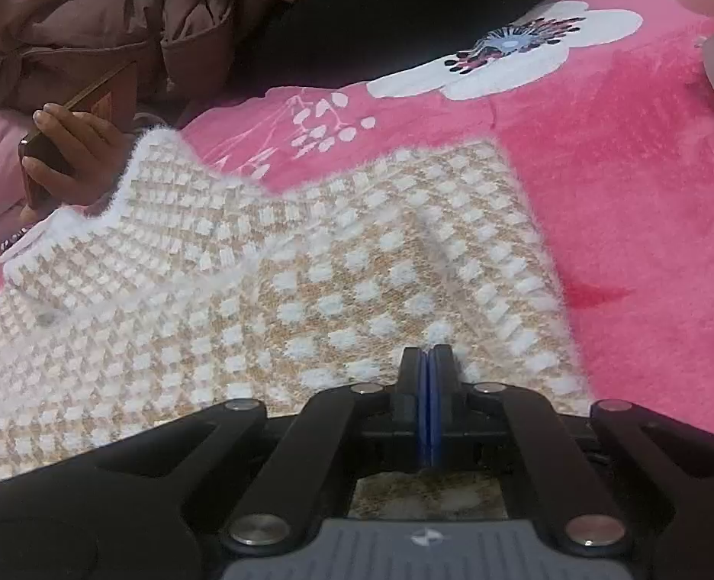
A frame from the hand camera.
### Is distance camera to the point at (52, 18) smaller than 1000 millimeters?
yes

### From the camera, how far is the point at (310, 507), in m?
It's 0.068 meters away.

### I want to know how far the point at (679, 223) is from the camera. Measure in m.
Approximately 0.188 meters.

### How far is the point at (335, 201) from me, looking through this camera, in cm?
Around 22.6 centimeters.

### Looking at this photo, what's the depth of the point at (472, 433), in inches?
Approximately 3.7 inches.

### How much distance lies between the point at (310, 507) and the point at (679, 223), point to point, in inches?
It comes to 7.2 inches.

